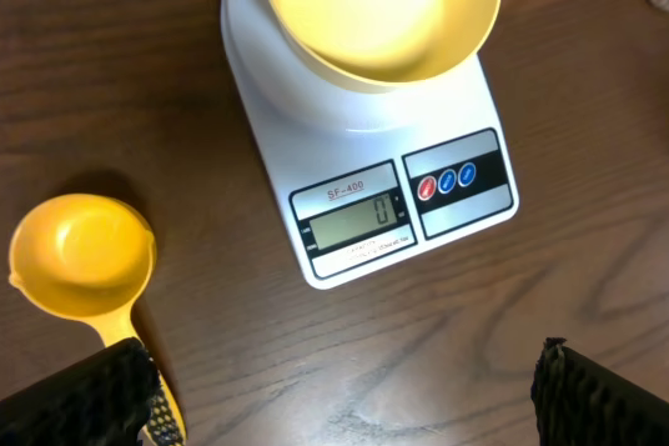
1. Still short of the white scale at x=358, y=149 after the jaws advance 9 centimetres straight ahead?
yes
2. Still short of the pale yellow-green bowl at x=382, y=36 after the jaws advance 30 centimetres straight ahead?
no
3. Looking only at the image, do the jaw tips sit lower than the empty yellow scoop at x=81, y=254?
Yes.
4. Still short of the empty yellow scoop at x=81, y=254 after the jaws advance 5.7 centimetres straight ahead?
yes
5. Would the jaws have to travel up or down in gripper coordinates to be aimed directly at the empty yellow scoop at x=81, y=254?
The gripper should go down.
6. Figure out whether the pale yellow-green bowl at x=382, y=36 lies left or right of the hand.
The answer is right.
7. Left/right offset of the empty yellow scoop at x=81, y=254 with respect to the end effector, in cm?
Looks like 14.9 centimetres left.
